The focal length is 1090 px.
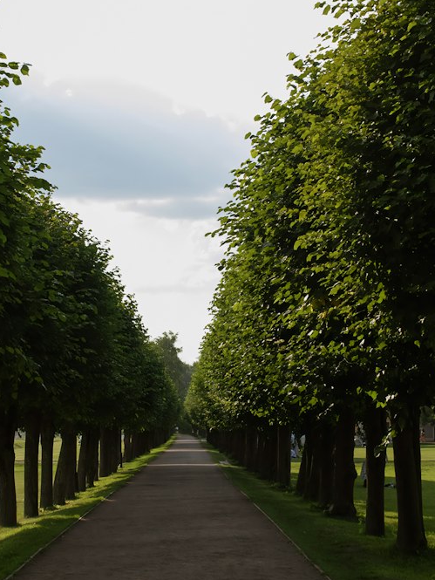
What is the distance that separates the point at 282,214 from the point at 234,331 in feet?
33.6

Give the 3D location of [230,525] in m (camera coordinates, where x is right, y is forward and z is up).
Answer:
(0.32, 27.94, -5.99)

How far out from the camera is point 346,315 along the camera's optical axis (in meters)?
16.4

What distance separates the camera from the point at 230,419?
58.7m

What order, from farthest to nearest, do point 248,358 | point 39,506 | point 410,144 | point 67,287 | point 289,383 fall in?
point 39,506 → point 67,287 → point 248,358 → point 289,383 → point 410,144

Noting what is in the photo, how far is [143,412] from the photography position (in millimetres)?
75480

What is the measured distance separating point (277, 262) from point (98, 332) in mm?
18275

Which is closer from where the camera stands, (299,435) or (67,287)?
(67,287)

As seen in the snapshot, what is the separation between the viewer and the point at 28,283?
23.8m

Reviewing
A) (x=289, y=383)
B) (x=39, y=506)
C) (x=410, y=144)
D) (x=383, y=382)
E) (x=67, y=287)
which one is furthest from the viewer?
(x=39, y=506)

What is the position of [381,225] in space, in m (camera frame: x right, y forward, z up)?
(2.03, 13.71, 0.80)

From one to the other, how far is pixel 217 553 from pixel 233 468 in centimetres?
4836

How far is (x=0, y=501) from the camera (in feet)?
101

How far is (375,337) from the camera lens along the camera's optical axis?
643 inches

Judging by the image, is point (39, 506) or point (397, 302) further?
point (39, 506)

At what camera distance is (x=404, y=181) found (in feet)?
43.8

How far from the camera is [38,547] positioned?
23066 millimetres

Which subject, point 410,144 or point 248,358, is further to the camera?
point 248,358

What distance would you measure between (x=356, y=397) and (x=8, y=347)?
778 centimetres

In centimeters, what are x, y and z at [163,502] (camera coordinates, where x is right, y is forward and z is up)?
(-182, 3664, -713)

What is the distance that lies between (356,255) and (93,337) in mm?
24122

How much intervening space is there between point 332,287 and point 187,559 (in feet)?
24.0

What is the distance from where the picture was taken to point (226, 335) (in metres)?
34.6
